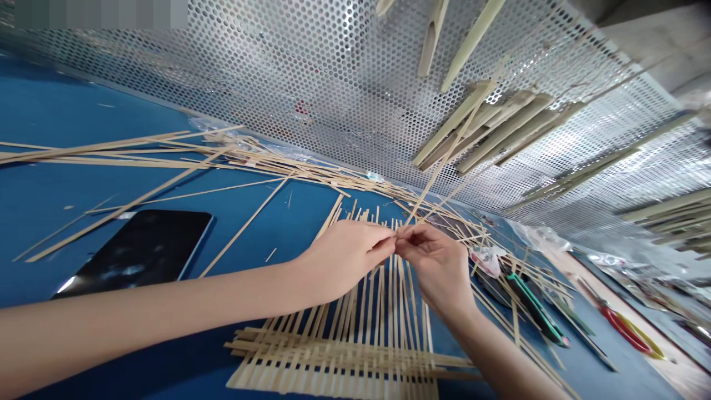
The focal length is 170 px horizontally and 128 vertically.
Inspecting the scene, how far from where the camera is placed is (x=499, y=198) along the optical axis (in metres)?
0.635

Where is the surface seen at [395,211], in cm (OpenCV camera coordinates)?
(9.7, 4.1, 45.3)

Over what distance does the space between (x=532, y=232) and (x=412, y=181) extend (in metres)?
0.653

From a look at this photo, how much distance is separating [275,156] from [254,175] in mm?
102

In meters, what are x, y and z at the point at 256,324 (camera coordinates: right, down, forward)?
(-0.102, 0.167, 0.176)

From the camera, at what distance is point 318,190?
0.392 metres

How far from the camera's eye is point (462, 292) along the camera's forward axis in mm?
154

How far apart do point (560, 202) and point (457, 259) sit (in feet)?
2.671

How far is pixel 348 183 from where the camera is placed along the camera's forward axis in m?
0.456

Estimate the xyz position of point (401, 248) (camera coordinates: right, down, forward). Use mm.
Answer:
(47, 71, 192)

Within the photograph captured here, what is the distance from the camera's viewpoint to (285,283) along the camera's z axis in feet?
0.415

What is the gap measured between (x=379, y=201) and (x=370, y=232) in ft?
1.025

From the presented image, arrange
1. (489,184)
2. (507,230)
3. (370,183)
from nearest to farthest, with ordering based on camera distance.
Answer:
(370,183), (489,184), (507,230)

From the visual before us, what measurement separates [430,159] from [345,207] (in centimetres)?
31.2

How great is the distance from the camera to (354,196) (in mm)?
428

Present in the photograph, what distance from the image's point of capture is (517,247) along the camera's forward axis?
0.568 meters

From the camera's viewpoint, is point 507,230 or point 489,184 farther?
point 507,230

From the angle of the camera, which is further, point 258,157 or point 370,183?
point 370,183

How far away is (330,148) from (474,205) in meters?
0.593

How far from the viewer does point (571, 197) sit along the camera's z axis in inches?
24.53

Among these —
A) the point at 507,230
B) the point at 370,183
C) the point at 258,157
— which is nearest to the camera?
the point at 258,157

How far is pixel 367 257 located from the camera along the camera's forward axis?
14.4cm
